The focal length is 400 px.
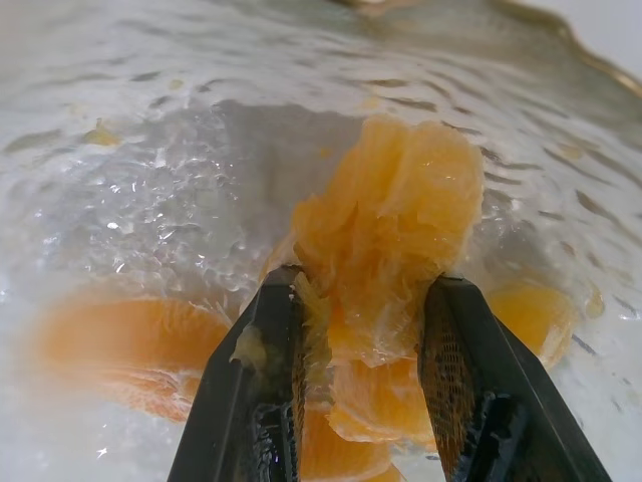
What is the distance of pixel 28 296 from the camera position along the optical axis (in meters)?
0.117

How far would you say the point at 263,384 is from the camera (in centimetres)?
6.2

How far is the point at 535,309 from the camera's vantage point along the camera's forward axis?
100 mm

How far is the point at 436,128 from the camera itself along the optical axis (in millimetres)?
82

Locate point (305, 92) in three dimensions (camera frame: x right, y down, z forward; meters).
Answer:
(-0.003, -0.031, 0.081)

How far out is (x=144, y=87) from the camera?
0.276ft

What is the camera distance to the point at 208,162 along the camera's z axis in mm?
102

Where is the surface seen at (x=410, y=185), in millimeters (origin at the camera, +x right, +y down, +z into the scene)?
(18, -12, 80)

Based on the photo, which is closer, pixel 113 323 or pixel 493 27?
pixel 493 27

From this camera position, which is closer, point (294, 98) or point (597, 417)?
point (294, 98)

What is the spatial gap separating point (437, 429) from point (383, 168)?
0.187 ft

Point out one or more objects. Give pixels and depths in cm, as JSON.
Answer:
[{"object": "orange segments", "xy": [386, 226], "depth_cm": 8.1}]

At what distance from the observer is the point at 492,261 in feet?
0.293

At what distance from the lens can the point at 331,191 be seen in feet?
0.293

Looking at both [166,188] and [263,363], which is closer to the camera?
[263,363]

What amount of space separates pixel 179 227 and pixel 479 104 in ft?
0.282

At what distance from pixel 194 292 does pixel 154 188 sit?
3.5 centimetres
